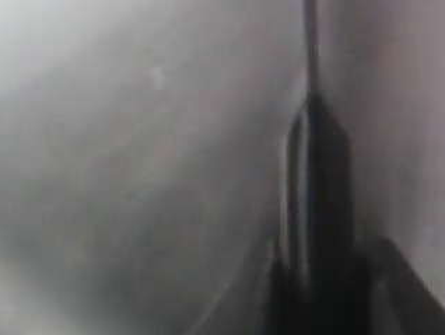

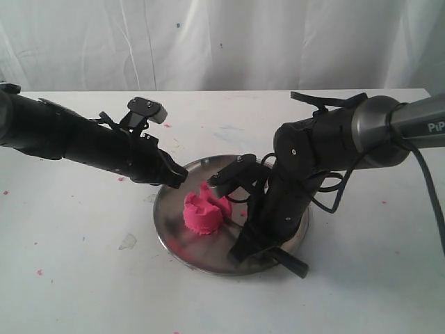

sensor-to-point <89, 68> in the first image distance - 12.5 centimeters
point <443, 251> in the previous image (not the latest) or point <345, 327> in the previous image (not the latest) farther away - Point <443, 251> in the previous image (not the latest)
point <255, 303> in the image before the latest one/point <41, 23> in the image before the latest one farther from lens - Point <41, 23> in the image before the latest one
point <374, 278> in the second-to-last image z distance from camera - 10.4 centimeters
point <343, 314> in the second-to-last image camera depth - 9.7 centimeters
